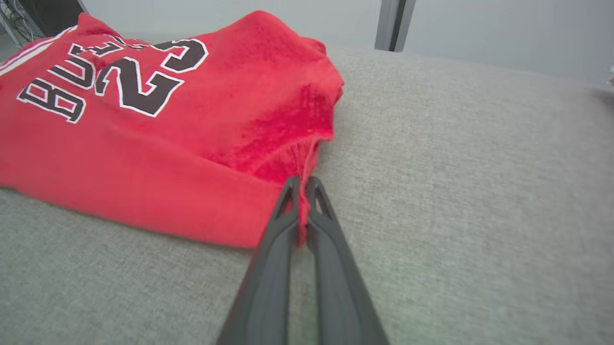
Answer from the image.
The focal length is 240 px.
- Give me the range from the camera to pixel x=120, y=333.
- 9.4 cm.
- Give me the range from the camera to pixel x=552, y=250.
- 10.4 cm.
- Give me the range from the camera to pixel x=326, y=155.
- 14.9 cm.
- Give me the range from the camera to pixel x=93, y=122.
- 16.6 cm.
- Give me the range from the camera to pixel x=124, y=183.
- 13.4 cm.
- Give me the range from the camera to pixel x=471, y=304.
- 9.3 cm.
